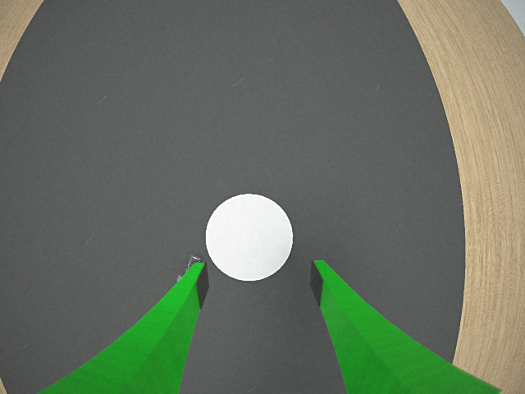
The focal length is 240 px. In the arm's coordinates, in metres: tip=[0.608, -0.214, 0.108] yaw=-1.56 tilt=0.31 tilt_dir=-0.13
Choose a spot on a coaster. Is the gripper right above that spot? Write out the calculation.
Coaster: at (248, 237)
Going straight down, the gripper lands at: (252, 247)
Offset right in the picture: about -0.004 m
Offset up in the picture: about 0.012 m
Picture right, in the arm's axes = (cos(yaw), sin(yaw)) = (cos(-1.56), sin(-1.56)) = (0.011, -1.000)
Picture up, in the arm's axes = (-sin(yaw), cos(yaw)) = (1.000, 0.011)
Move = offset right * picture right + offset up * picture up = -0.004 * (0.011, -1.000) + 0.012 * (1.000, 0.011) = (0.012, 0.004) m
Target = tip + move = (0.608, -0.214) + (0.012, 0.004) = (0.620, -0.210) m
Length of the move = sqrt(0.012^2 + 0.004^2) = 0.013 m
Lined up (within 0.02 m)? 0.013 < 0.02, so yes
